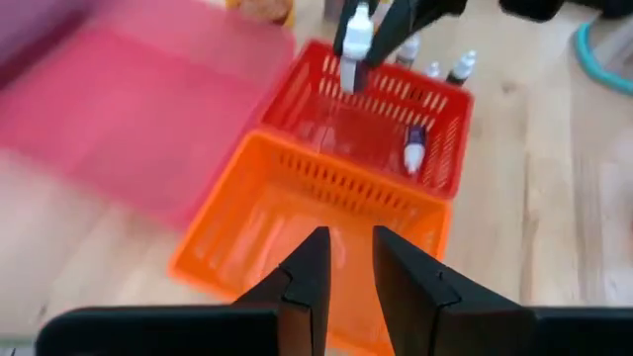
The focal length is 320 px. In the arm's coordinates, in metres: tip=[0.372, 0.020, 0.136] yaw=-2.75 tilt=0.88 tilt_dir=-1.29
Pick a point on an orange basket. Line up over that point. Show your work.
Orange basket: pixel (298, 214)
Where the gripper would land: (309, 305)
Gap right in the picture ≈ -0.010 m
Gap up in the picture ≈ 0.069 m
Picture right, in the arm's axes = (cos(yaw), sin(yaw)) = (cos(-2.75), sin(-2.75)) = (-0.924, -0.382)
Picture up, in the arm's axes = (-sin(yaw), cos(yaw)) = (0.382, -0.924)
Move = gap right × picture right + gap up × picture up = -0.010 × (-0.924, -0.382) + 0.069 × (0.382, -0.924) = (0.036, -0.060) m
Goal = tip + move = (0.372, 0.020) + (0.036, -0.060) = (0.408, -0.040) m
Length of the move = √(0.036² + (-0.060)²) = 0.070 m
Lined up before moving (within 0.02 m)? 0.070 ≥ 0.02, so no
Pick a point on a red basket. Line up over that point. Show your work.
Red basket: pixel (367, 125)
Where the gripper would land: (309, 305)
Gap right in the picture ≈ 0.053 m
Gap up in the picture ≈ 0.164 m
Picture right, in the arm's axes = (cos(yaw), sin(yaw)) = (cos(-2.75), sin(-2.75)) = (-0.924, -0.382)
Picture up, in the arm's axes = (-sin(yaw), cos(yaw)) = (0.382, -0.924)
Move = gap right × picture right + gap up × picture up = 0.053 × (-0.924, -0.382) + 0.164 × (0.382, -0.924) = (0.014, -0.172) m
Goal = tip + move = (0.372, 0.020) + (0.014, -0.172) = (0.386, -0.152) m
Length of the move = √(0.014² + (-0.172)²) = 0.173 m
Lined up before moving (within 0.02 m)? 0.173 ≥ 0.02, so no
